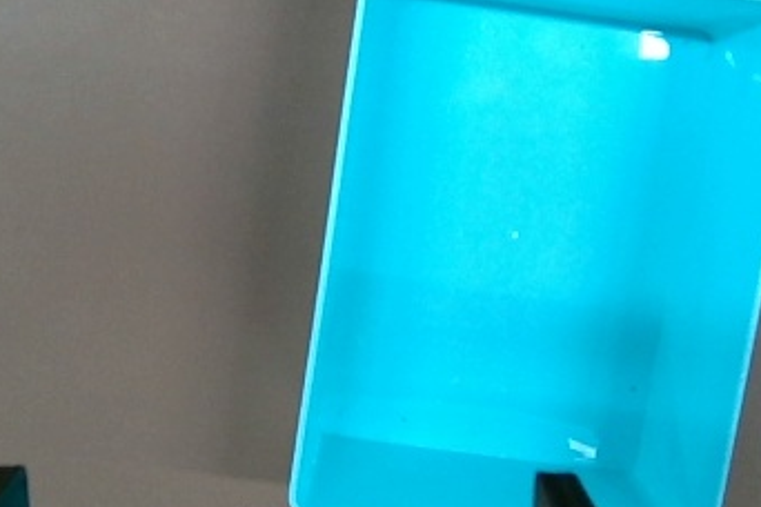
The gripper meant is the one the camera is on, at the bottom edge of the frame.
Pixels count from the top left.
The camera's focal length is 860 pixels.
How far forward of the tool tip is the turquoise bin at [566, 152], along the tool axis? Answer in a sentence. The turquoise bin lies ahead of the gripper tips, along the gripper axis, by 39.9 cm.
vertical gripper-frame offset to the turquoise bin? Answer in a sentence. From the hand camera's perspective, the turquoise bin is offset from the gripper centerline by 3.1 cm up.
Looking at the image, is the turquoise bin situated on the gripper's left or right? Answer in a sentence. With the gripper as reference, the turquoise bin sits to the right.
